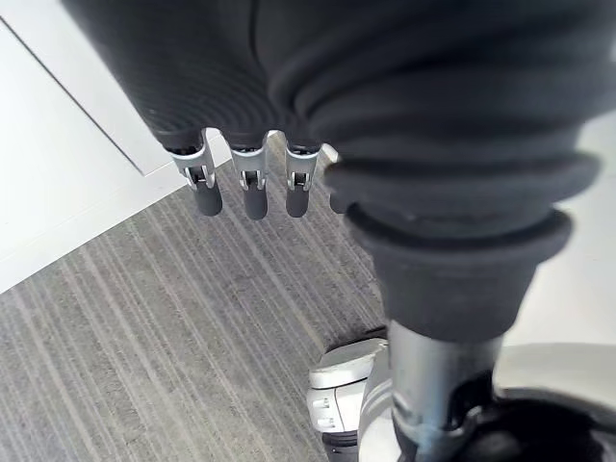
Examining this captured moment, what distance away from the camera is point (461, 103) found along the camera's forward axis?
1.95 inches

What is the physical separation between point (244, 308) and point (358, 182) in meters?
0.574

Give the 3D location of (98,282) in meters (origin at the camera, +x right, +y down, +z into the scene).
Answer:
(-0.452, 0.089, 0.602)

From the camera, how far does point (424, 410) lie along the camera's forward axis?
0.096 m

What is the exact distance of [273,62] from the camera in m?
0.061

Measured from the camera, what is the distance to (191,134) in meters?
0.108

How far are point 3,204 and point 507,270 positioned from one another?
0.696 metres

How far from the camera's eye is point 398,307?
7.6 centimetres

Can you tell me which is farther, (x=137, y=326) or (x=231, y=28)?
(x=137, y=326)

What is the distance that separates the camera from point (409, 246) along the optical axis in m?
0.064

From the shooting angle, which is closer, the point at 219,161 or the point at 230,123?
the point at 230,123

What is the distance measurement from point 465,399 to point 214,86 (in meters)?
0.115

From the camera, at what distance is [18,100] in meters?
0.350

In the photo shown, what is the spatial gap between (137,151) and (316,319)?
0.465m

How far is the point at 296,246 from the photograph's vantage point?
0.630 m

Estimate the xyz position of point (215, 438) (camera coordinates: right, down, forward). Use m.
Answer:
(-0.191, 0.372, 0.545)

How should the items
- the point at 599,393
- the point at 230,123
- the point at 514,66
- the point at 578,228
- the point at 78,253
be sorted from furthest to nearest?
the point at 78,253, the point at 578,228, the point at 599,393, the point at 230,123, the point at 514,66

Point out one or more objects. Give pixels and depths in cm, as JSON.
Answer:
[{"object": "grey striped floor", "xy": [145, 337], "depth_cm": 57.9}]
